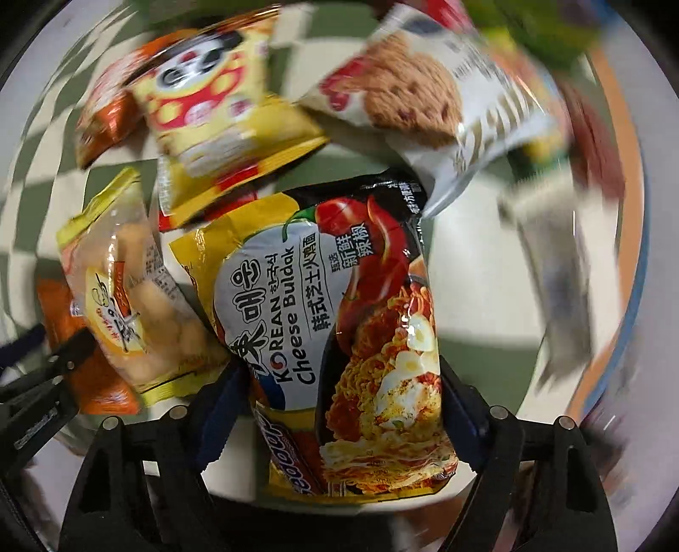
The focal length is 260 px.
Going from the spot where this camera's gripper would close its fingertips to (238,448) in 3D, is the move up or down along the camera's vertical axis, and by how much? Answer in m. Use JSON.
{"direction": "down", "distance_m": 0.046}

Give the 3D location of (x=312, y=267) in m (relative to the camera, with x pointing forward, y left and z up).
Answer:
(0.082, 0.008, 0.006)

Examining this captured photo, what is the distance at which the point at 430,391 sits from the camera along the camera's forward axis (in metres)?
0.073

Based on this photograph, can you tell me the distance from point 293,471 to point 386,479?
0.036 meters

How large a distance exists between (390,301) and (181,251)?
0.084 m

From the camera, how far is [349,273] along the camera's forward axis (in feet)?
0.258

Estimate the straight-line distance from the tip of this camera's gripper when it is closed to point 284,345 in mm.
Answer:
56

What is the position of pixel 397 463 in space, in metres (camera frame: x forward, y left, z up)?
(0.077, -0.022, -0.063)

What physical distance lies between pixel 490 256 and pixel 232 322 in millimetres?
117

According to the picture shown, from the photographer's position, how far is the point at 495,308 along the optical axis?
4.40 inches

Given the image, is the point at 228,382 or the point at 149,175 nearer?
the point at 228,382

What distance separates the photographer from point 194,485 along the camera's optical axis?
0.040 metres

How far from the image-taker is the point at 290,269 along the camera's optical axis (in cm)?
8.3

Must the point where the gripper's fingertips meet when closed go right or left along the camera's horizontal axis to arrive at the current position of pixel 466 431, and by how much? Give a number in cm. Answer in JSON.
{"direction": "right", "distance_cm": 3.7}

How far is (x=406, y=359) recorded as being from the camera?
7.3 cm

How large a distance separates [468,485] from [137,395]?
7.34 inches

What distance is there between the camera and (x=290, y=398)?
7.8 cm

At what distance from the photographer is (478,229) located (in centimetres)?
11.2

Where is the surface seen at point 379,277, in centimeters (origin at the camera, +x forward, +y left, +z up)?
(7.6, -1.2, 0.3)

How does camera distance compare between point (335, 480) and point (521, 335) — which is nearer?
point (335, 480)

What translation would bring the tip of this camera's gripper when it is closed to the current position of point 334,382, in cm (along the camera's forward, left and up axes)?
(-5.3, 0.2, 0.7)

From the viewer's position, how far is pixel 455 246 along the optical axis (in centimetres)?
11.2

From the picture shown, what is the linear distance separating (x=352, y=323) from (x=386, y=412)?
30 millimetres
